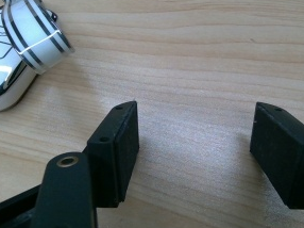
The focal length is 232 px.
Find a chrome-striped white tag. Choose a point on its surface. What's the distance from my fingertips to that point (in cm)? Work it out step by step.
Where the fingertips would meet: at (194, 125), depth: about 11.2 cm
Chrome-striped white tag: at (36, 29), depth: about 8.6 cm
Ahead = object depth - fingertip depth = 8.6 - 11.2 = -2.6 cm
Right of the fingertips: about -6.1 cm
Down from the fingertips: about -3.7 cm
Distance = sqrt(ahead^2 + right^2 + down^2) = sqrt((-2.6)^2 + (-6.1)^2 + (-3.7)^2) = 7.6 cm
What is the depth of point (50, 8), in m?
0.16
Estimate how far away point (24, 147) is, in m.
0.11
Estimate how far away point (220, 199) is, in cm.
9.8
